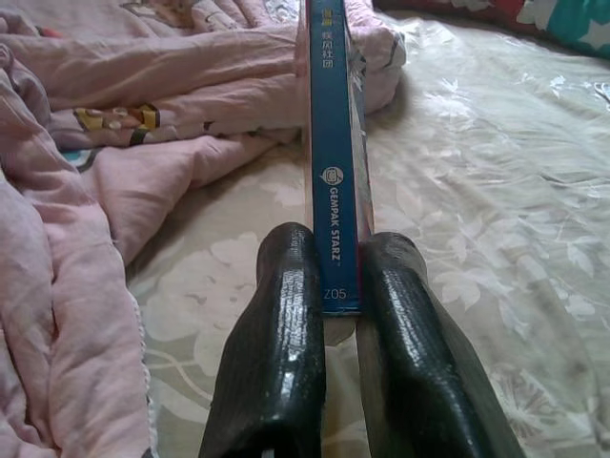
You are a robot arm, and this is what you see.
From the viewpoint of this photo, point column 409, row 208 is 0.366 m away.
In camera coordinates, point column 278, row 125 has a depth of 0.396 m.
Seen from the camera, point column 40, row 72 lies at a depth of 0.333 m.
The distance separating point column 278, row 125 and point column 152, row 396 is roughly 0.279 m.
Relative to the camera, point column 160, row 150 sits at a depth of 0.326 m.
